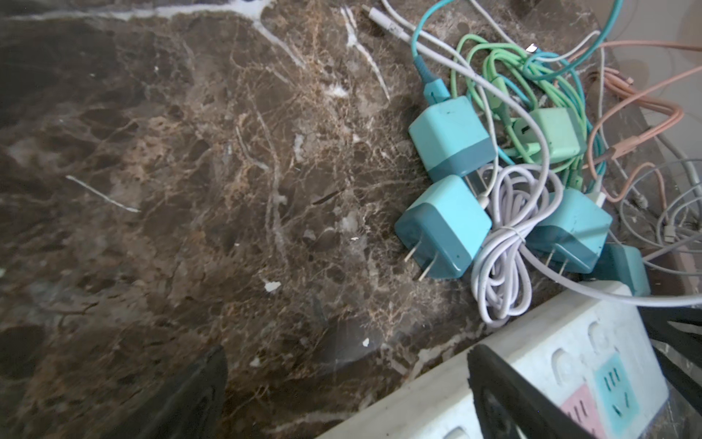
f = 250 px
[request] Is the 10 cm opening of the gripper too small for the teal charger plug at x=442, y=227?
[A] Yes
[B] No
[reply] [B] No
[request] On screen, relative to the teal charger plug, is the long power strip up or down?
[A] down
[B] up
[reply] [A] down
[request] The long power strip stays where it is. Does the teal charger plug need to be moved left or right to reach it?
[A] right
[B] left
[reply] [A] right
